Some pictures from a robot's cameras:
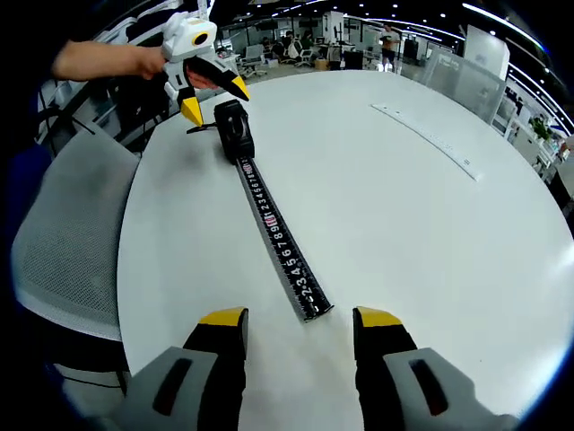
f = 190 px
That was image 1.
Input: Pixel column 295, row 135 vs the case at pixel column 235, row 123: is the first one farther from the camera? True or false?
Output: true
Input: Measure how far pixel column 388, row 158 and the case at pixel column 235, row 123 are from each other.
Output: 0.230m
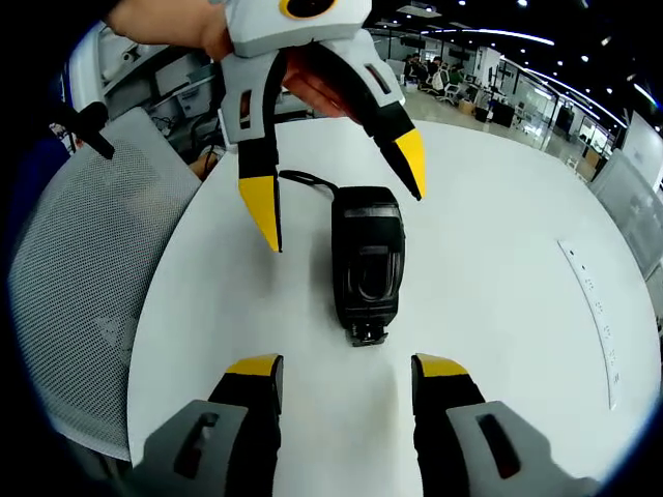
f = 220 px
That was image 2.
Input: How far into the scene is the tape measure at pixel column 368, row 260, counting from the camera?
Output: 0.123m
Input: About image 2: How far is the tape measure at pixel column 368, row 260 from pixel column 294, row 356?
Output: 0.092m
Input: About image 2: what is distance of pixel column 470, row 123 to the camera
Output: 2.814m
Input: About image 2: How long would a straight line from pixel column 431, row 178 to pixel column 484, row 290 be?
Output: 0.184m
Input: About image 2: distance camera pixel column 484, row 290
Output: 0.177m
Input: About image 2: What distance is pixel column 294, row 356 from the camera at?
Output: 0.149m
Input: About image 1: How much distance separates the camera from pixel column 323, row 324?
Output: 0.142m
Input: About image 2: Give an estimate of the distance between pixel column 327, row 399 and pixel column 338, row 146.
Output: 0.370m
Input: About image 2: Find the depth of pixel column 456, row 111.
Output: 3.243m
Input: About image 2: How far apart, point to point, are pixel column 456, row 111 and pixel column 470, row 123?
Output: 0.724m
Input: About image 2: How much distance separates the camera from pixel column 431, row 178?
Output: 0.290m
